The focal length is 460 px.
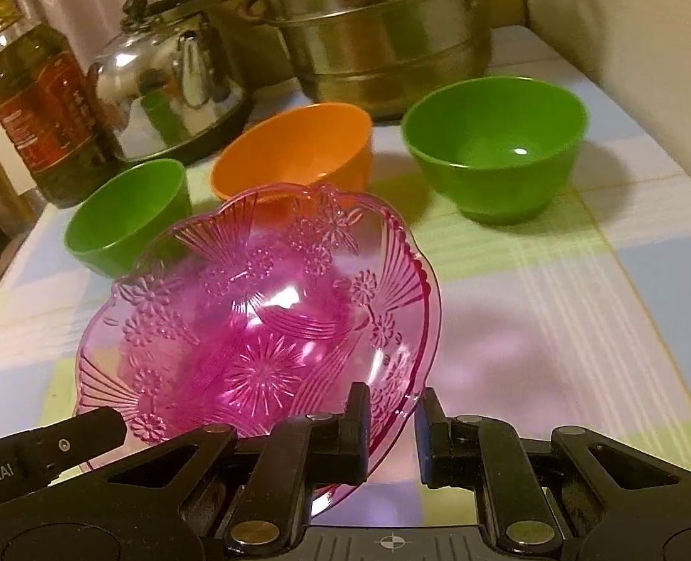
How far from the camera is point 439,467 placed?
0.289 feet

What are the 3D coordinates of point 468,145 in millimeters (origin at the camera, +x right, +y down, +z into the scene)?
(110, -124, 405)

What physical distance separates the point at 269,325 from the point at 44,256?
0.55 meters

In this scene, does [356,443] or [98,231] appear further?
[98,231]

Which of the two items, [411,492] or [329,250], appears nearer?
[329,250]

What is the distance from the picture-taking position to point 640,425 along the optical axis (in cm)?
22.3

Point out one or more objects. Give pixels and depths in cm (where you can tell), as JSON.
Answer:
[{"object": "steel kettle", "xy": [167, 83], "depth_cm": 54.0}, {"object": "green bowl", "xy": [130, 221]}, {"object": "orange bowl", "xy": [293, 152], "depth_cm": 45.2}, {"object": "oil bottle", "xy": [42, 102], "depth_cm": 53.9}, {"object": "see-through pink plate", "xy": [268, 328]}]

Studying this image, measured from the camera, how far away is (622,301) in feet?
0.93

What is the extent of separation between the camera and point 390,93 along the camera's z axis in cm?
48.7

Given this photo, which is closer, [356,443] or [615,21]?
[356,443]

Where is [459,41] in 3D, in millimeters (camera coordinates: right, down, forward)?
(119, -262, 455)

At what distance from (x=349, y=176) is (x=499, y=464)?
30.8 centimetres

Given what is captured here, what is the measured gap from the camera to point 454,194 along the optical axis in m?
0.34

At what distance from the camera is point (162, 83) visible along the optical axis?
21.23 inches

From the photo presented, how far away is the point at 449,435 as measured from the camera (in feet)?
0.30

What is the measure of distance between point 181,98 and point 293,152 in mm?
223

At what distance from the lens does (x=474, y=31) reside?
46.0cm

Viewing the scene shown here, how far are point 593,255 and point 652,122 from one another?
213mm
